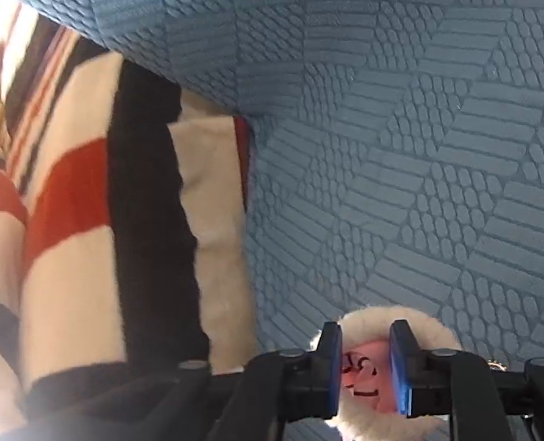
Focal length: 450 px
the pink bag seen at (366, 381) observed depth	0.11 m.
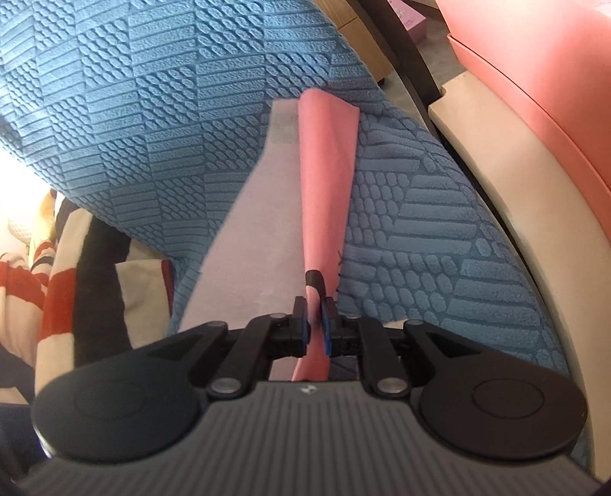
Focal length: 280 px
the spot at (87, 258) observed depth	0.27 m.
